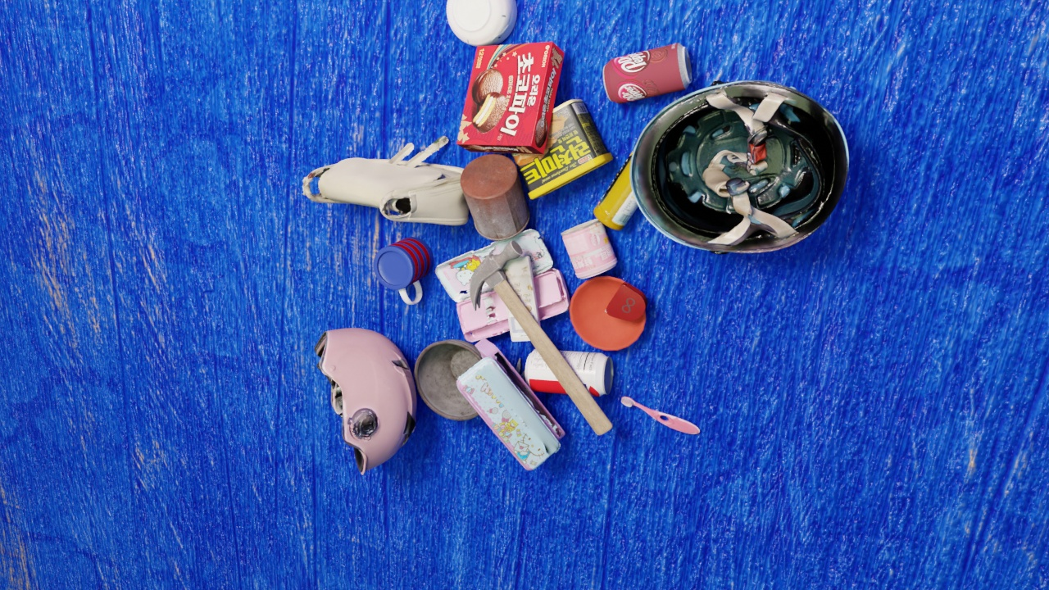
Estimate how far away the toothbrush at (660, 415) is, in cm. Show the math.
Edge pixels: (620, 400), (699, 433)
Actual span parallel to the image plane: about 13.9 cm
Apparent span = sqrt((699 - 620)^2 + (433 - 400)^2) = 86 px
Focal length: about 750 px
Depth = focal length * actual span / apparent span = 750 * 13.9 / 86 = 121.2 cm
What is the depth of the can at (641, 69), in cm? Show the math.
Edge pixels: (603, 84), (690, 63)
Actual span parallel to the image plane: about 12.4 cm
Apparent span = sqrt((690 - 603)^2 + (84 - 63)^2) = 89 px
Depth = focal length * actual span / apparent span = 750 * 12.4 / 89 = 104.5 cm
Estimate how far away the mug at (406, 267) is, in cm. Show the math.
Edge pixels: (407, 237), (407, 304)
Actual span parallel to the image plane: about 11.3 cm
Apparent span = 304 - 237 = 67 px
Depth = focal length * actual span / apparent span = 750 * 11.3 / 67 = 126.5 cm
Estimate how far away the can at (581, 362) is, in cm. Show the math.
Edge pixels: (524, 369), (613, 375)
Actual span parallel to the image plane: about 14.6 cm
Apparent span = sqrt((613 - 524)^2 + (375 - 369)^2) = 89 px
Depth = focal length * actual span / apparent span = 750 * 14.6 / 89 = 123.0 cm
